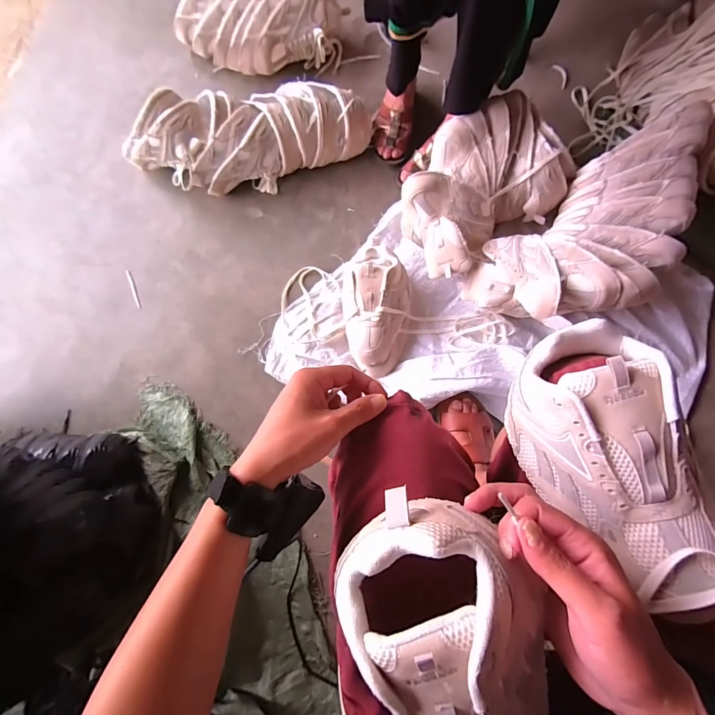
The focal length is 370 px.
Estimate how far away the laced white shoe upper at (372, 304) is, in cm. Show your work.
Edges: (376, 246), (376, 378)
True span ≈ 28.3 cm
Span in the image = 378 − 246 = 132 px
Distance from the camera = focal length × true span ÷ span in the image = 370 × 28.3 ÷ 132 = 79.3 cm
